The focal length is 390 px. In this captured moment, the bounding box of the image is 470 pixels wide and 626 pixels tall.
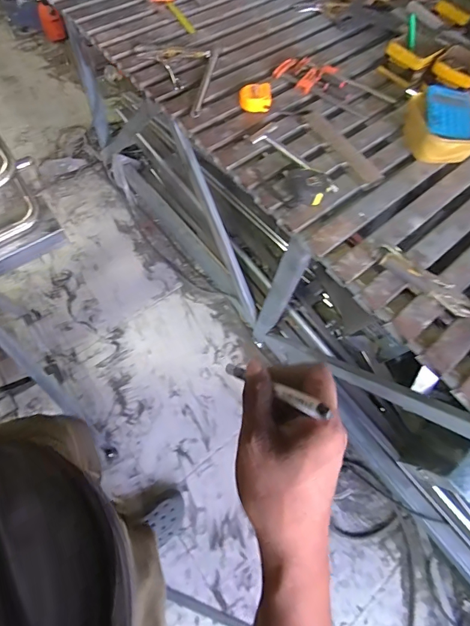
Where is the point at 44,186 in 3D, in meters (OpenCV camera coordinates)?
(-0.958, -0.639, 1.798)

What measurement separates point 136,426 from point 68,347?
1.366ft

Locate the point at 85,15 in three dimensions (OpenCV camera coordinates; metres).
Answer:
(-0.480, -0.952, 1.061)

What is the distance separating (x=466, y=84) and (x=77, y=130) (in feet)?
6.061

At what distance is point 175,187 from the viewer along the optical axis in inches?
68.26

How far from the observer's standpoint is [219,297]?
1.700 metres

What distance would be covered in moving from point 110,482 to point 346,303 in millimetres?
1031

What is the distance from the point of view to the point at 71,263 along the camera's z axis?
5.541 feet

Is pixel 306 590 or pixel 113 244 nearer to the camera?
pixel 306 590

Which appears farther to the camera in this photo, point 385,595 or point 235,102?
point 385,595

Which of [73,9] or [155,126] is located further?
[155,126]

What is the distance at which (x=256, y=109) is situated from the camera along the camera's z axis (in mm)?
938

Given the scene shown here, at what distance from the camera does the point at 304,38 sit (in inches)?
43.03

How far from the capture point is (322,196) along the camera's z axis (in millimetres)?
836

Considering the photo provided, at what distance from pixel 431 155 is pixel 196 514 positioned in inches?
50.43

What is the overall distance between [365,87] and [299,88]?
0.654 feet

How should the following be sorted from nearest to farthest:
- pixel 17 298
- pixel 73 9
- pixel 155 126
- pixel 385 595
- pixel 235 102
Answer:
pixel 235 102, pixel 73 9, pixel 385 595, pixel 17 298, pixel 155 126

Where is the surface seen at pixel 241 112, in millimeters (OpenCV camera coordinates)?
(14, -533, 952)

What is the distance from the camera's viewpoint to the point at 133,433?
146.6 centimetres

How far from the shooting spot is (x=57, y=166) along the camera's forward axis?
179.4 centimetres

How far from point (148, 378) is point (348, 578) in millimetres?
886

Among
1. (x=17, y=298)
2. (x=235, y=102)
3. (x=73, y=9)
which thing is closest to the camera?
(x=235, y=102)

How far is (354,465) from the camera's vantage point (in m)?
1.530
